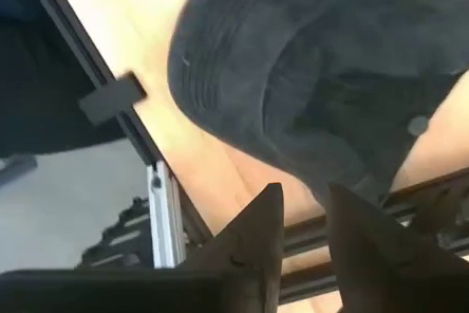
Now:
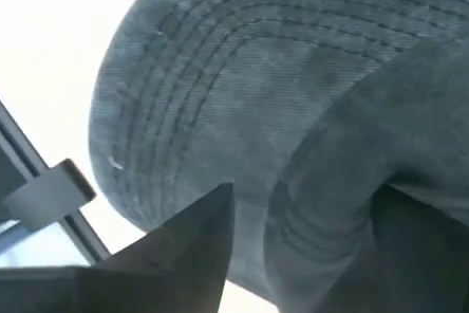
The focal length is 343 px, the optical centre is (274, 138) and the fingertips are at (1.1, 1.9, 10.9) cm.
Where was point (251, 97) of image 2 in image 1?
[262, 26]
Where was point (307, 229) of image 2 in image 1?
[293, 83]
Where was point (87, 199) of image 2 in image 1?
[142, 97]
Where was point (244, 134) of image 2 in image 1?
[257, 44]
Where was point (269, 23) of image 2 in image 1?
out of view
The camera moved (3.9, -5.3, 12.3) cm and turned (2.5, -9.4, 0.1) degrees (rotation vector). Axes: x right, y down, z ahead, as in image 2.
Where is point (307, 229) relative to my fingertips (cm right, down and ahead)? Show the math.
In image 1: (293, 83)
Lens distortion: small
Corrected for the turn = (293, 83) rotated by (-2.5, 9.4, -0.1) degrees = (350, 97)
Parallax in y = 97 − 229 = -132 px
Pixels from centre = 97 − 138 = -41 px
Depth = (focal length × move down − pixels from centre × move ahead) / parallax = (343 × (-5.3) − (-41) × 12.3) / (-132) = (-1817.9 − (-504.3)) / (-132) = -1313.6 / (-132) = 10.0 cm
Right of the camera = (x − centre x) × depth / focal length = (307 − 274) × 10.0 / 343 = 1.0 cm
Down from the camera = (y − centre y) × depth / focal length = (229 − 138) × 10.0 / 343 = 2.7 cm
Offset = (right, down, depth) − fingertips = (1.0, 2.7, 10.0) − (1.1, 1.9, 10.9) = (-0.1, 0.8, -0.9) cm
Between the fingers? yes
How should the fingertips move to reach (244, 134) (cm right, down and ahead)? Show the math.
In image 1: (257, 44)
Lens distortion: small
Corrected for the turn = (257, 44) rotated by (-2.5, 9.4, -0.1) degrees = (313, 59)
Parallax in y = 59 − 134 = -75 px
Pixels from centre = 59 − 138 = -79 px
Depth = (focal length × move down − pixels from centre × move ahead) / parallax = (343 × (-5.3) − (-79) × 12.3) / (-75) = (-1817.9 − (-971.7)) / (-75) = -846.2 / (-75) = 11.3 cm
Right of the camera = (x − centre x) × depth / focal length = (244 − 274) × 11.3 / 343 = -1.0 cm
Down from the camera = (y − centre y) × depth / focal length = (134 − 138) × 11.3 / 343 = -0.1 cm
Offset = (right, down, depth) − fingertips = (-1.0, -0.1, 11.3) − (1.1, 1.9, 10.9) = (-2.1, -2.0, 0.4) cm
Between the fingers? maybe
